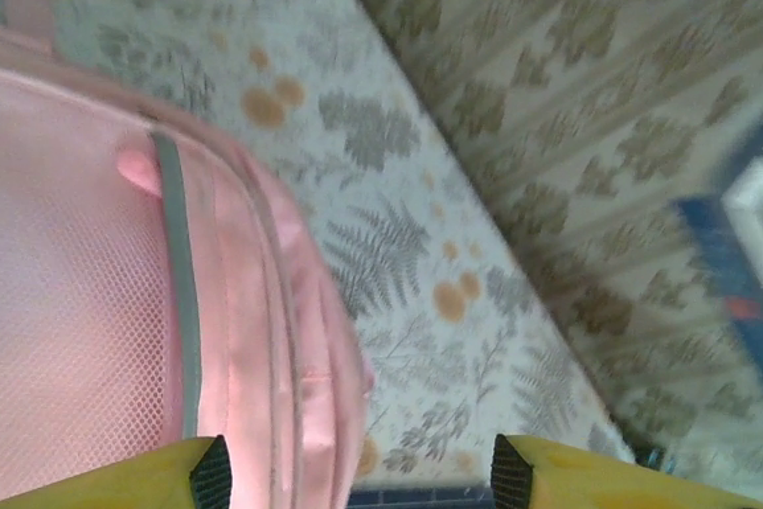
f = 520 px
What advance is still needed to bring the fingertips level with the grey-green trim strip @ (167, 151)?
14.7 centimetres.

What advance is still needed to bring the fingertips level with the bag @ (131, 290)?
9.8 centimetres.

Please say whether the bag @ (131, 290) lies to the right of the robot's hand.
No.

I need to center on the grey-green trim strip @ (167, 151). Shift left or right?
Left.

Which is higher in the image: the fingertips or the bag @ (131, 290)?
The bag @ (131, 290).

